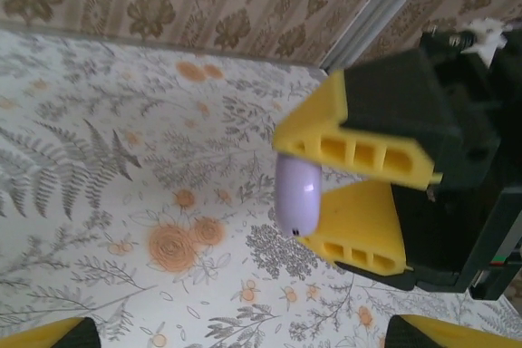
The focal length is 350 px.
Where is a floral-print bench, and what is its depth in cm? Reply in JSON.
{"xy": [79, 167], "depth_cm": 30.0}
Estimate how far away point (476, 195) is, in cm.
13.6
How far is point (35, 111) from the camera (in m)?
0.310
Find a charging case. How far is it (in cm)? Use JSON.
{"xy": [297, 197], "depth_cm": 14.9}
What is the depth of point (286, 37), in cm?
62.4
